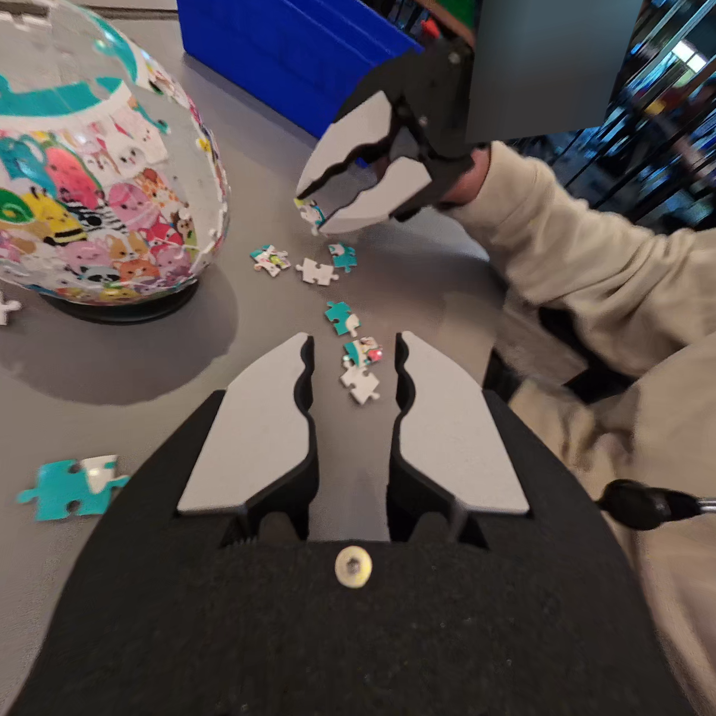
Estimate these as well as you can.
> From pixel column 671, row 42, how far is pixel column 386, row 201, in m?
5.806m
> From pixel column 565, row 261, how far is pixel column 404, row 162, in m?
0.226m
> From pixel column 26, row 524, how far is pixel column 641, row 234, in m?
0.550m
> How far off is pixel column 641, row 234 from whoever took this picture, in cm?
33.5cm
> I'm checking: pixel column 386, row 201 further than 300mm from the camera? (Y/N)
N
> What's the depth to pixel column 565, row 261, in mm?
331mm
